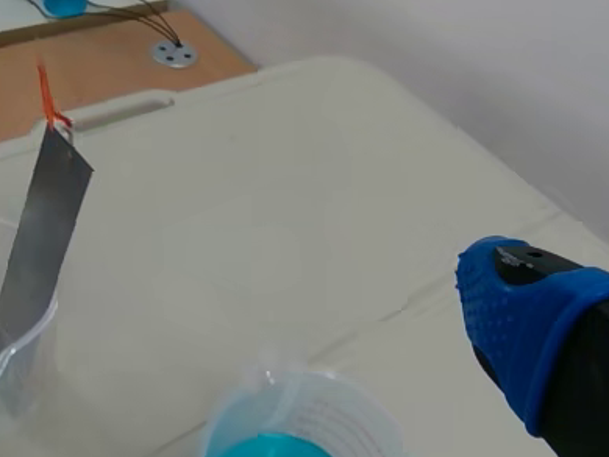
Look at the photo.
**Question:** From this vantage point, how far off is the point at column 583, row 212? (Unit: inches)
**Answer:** 26.0 inches.

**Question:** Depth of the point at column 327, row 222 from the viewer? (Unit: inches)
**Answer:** 18.1 inches.

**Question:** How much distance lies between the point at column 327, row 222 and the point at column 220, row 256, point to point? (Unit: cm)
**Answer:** 8.9 centimetres.

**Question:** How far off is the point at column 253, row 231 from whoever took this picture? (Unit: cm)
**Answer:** 44.0 centimetres.

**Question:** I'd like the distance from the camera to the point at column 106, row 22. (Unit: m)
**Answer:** 0.978 metres.

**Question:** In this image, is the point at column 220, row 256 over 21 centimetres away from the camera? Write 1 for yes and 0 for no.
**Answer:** 1

